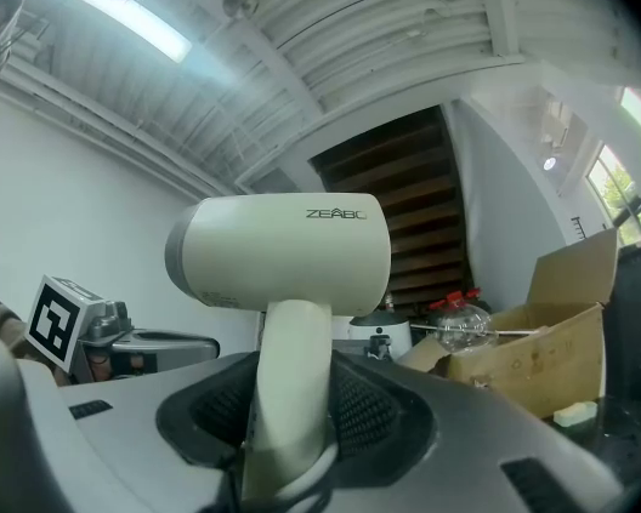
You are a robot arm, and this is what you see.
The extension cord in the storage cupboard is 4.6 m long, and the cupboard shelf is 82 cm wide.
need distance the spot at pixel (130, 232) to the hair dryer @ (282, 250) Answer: Approx. 2.03 m
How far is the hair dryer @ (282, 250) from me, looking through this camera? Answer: Approx. 0.09 m
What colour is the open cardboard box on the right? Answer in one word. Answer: Brown
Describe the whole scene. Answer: A pale hair dryer stands upright in the middle of the view, close to the camera, with a gripper around its handle. Behind it are an open cardboard box, a clear rounded container with red parts and a black-and-white marker on the left. The room has white walls, a white ribbed ceiling with a bright light, and a dark staircase seen from below.
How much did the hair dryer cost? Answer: The photo doesn't show what the hair dryer cost, so I can't tell.
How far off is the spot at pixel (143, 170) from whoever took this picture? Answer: Approx. 1.28 m
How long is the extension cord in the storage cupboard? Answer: The extension cord is 4.6 m long.
